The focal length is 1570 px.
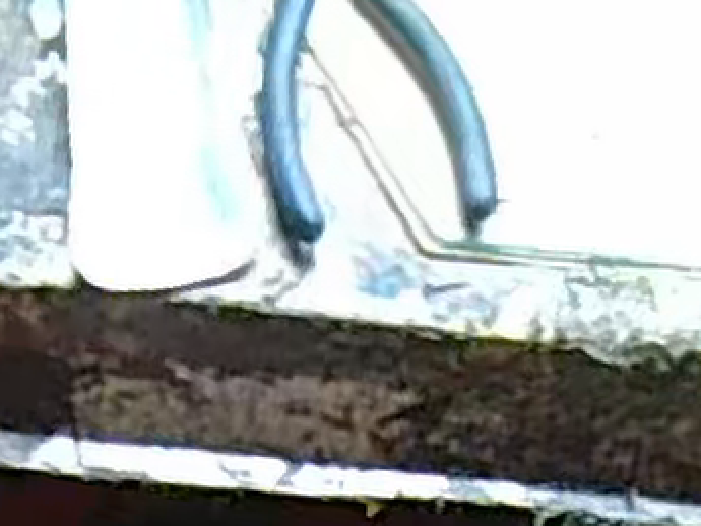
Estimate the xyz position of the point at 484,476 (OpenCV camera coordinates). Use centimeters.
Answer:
(4.0, 6.4, 48.6)

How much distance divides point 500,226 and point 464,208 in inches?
0.52

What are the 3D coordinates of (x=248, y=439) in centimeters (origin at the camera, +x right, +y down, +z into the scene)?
(-3.2, 5.5, 48.8)

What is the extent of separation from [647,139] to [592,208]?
0.097 ft

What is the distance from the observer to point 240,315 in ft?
1.49

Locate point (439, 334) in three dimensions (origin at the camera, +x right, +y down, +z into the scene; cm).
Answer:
(2.5, 2.0, 45.9)

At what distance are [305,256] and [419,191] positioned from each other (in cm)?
4.1

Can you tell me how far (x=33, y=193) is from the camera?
1.515 feet

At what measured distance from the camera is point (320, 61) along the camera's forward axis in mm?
494

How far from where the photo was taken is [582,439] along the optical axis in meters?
0.49

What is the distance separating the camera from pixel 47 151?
1.541 feet

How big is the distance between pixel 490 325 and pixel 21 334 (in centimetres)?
13.8

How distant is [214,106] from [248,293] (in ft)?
0.21

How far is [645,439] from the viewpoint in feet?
1.63

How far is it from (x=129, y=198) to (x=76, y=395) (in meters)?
0.07

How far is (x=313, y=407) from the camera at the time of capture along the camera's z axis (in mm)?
489

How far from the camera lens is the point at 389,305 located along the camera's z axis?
1.505 feet

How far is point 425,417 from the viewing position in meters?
0.49
